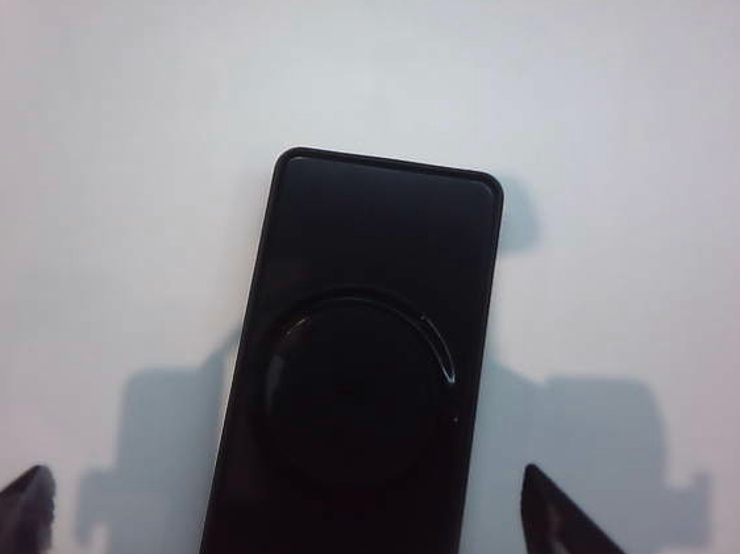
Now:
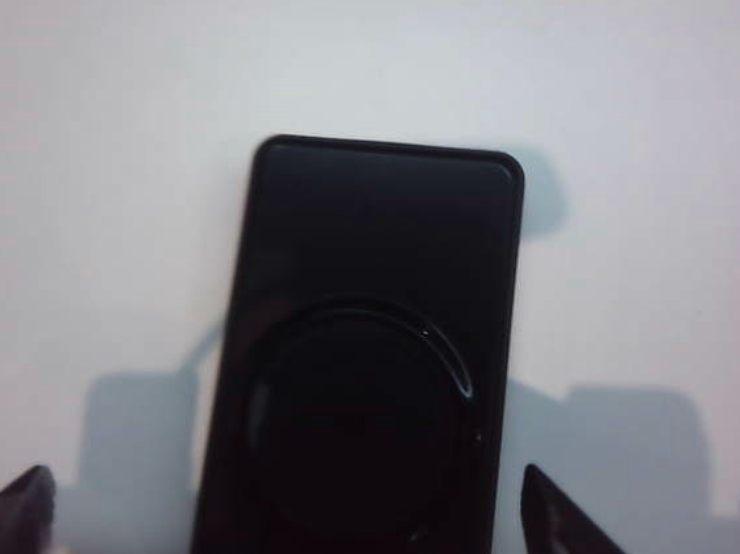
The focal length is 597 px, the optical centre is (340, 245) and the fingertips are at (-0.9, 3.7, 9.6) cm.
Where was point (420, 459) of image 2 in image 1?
[408, 429]
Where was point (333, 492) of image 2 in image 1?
[334, 451]
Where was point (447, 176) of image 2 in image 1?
[439, 191]
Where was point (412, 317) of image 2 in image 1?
[405, 306]
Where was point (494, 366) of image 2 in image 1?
[473, 354]
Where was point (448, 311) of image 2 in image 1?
[436, 304]
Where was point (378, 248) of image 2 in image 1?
[379, 247]
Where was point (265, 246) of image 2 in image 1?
[284, 242]
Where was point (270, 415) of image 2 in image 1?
[284, 385]
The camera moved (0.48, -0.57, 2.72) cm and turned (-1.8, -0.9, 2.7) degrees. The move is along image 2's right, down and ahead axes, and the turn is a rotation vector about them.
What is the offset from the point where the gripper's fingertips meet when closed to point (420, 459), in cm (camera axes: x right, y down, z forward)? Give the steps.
In image 1: (408, 429)
Lens distortion: small
Corrected for the turn = (408, 429) rotated by (1.8, 0.9, -2.7) degrees = (425, 405)
Disparity in y = 405 − 459 = -54 px
Pixels from centre = 405 − 245 = 160 px
Depth = (focal length × move down − pixels from centre × move ahead) ÷ disparity = (597 × (-0.57) − 160 × 2.72) ÷ (-54) = (-340.29 − 435.2) ÷ (-54) = -775.49 ÷ (-54) = 14.4 cm
Right of the camera = (x − centre x) × depth ÷ focal length = (420 − 340) × 14.4 ÷ 597 = 1.9 cm
Down from the camera = (y − centre y) × depth ÷ focal length = (459 − 245) × 14.4 ÷ 597 = 5.2 cm
From the fingertips = (right, down, depth) − fingertips = (1.9, 5.2, 14.4) − (-0.9, 3.7, 9.6) = (2.8, 1.5, 4.8) cm
Between the fingers? no
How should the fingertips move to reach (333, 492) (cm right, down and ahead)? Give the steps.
In image 1: (334, 451)
Lens distortion: small
Corrected for the turn = (334, 451) rotated by (1.8, 0.9, -2.7) degrees = (353, 430)
Disparity in y = 430 − 492 = -62 px
Pixels from centre = 430 − 245 = 185 px
Depth = (focal length × move down − pixels from centre × move ahead) ÷ disparity = (597 × (-0.57) − 185 × 2.72) ÷ (-62) = (-340.29 − 503.2) ÷ (-62) = -843.49 ÷ (-62) = 13.6 cm
Right of the camera = (x − centre x) × depth ÷ focal length = (333 − 340) × 13.6 ÷ 597 = -0.2 cm
Down from the camera = (y − centre y) × depth ÷ focal length = (492 − 245) × 13.6 ÷ 597 = 5.6 cm
From the fingertips = (right, down, depth) − fingertips = (-0.2, 5.6, 13.6) − (-0.9, 3.7, 9.6) = (0.7, 1.9, 4.0) cm
Between the fingers? no
